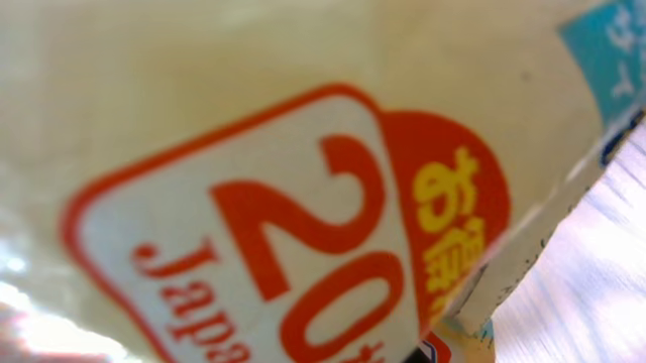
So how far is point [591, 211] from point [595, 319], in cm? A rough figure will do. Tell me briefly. ~6 centimetres
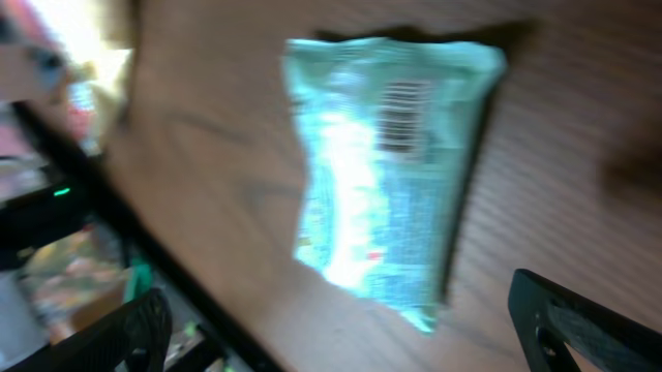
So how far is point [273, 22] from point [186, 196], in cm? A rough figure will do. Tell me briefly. ~18 centimetres
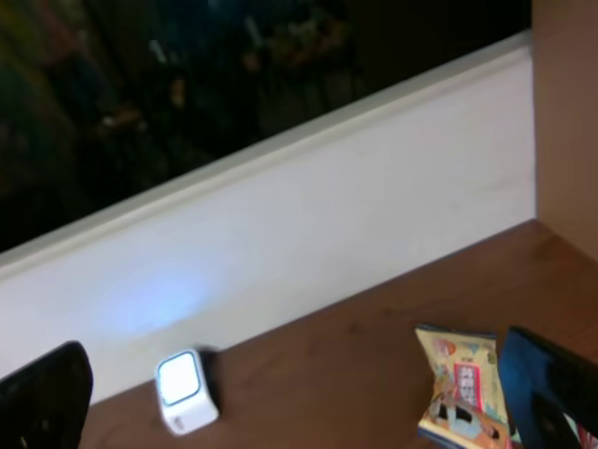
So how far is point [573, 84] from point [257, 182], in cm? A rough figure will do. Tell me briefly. ~53 centimetres
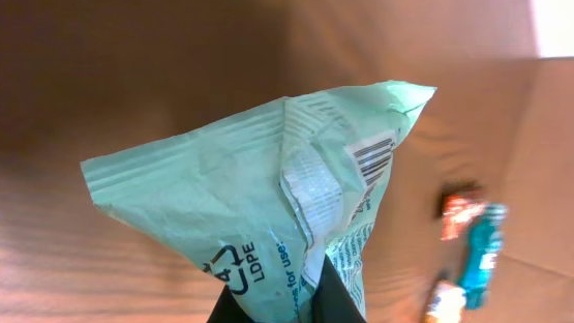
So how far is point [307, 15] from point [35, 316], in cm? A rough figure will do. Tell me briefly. ~19 centimetres
